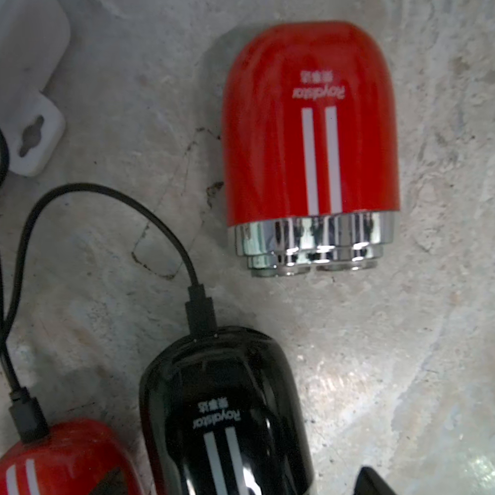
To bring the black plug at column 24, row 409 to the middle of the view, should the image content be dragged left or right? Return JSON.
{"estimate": "right"}
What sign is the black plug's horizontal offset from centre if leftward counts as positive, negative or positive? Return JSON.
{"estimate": "positive"}
